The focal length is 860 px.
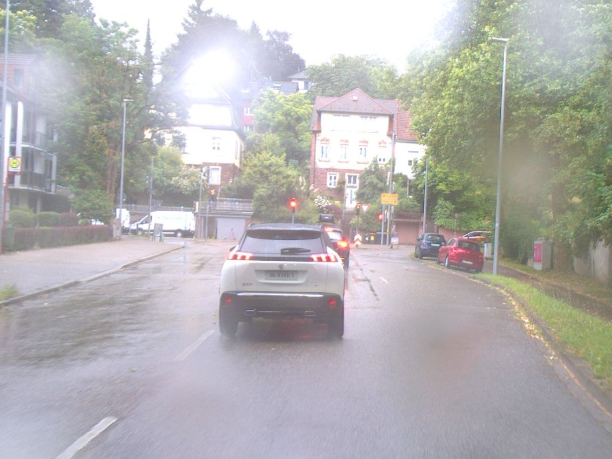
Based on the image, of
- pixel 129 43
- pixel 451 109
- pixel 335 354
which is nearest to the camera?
pixel 335 354

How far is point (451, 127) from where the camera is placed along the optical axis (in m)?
37.9

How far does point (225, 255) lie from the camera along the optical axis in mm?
11517

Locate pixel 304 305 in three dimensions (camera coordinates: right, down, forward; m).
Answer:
(-0.01, 0.95, 11.35)

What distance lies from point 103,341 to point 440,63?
38240 mm

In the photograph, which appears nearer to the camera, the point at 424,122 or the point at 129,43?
the point at 424,122

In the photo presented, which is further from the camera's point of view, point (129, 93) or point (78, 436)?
point (129, 93)

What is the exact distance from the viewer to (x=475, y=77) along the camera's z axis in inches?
1316

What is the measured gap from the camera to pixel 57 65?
197ft

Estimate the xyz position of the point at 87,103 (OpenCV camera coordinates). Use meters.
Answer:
(-14.56, -8.06, 59.24)

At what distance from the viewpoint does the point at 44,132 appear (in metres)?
62.7

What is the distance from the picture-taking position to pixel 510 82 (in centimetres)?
3332

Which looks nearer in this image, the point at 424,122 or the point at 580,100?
the point at 580,100

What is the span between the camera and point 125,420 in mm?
6864

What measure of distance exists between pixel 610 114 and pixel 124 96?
3885 cm

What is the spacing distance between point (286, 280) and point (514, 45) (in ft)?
87.8

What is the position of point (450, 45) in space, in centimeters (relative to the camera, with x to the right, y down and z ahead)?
(681, -827, 4018)

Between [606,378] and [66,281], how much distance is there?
14.7m

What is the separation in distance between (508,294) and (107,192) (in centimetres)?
4243

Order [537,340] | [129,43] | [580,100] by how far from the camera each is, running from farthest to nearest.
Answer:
[129,43], [580,100], [537,340]

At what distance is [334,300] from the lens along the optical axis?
11475 millimetres

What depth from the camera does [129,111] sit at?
63.3m

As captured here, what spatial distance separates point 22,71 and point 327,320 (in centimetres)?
5344
